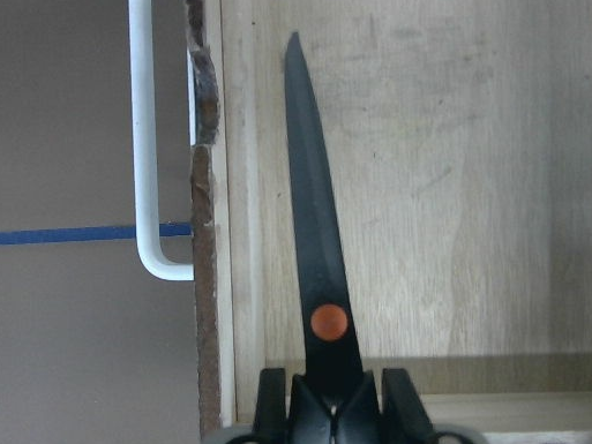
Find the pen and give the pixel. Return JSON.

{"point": null}

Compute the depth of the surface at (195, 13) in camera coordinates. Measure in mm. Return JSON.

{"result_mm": 225}

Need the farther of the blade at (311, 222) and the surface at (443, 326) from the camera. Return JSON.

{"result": "surface at (443, 326)"}

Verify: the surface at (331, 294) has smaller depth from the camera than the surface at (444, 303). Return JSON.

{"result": true}

